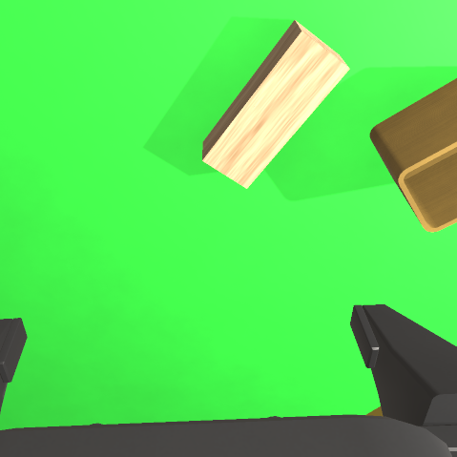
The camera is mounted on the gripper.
measured fingertip distance to the bin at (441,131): 318 millimetres
measured fingertip distance to the block: 286 millimetres
measured fingertip distance to the surface at (127,2): 322 millimetres
measured fingertip distance to the surface at (197,60): 316 millimetres
